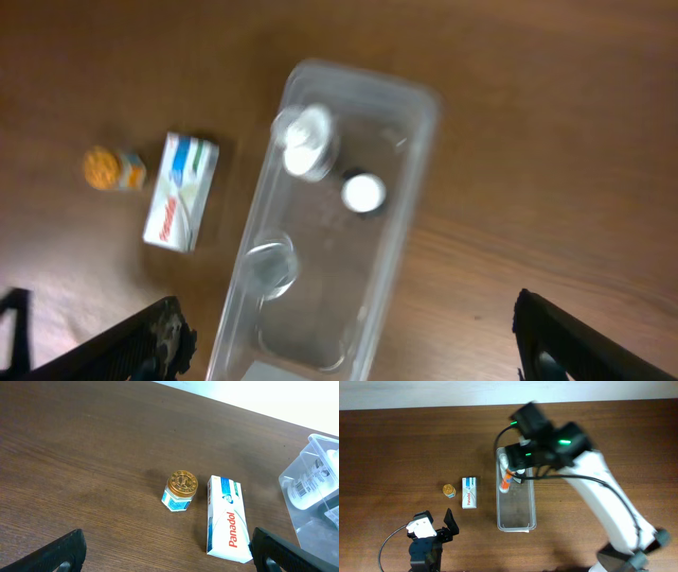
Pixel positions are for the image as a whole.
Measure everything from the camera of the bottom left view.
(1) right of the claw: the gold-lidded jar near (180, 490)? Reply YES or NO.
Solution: YES
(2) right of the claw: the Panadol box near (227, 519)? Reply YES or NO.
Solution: YES
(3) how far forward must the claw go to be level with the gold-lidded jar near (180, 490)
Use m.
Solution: 0.116 m
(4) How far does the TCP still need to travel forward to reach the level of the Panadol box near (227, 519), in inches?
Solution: 4.4 in
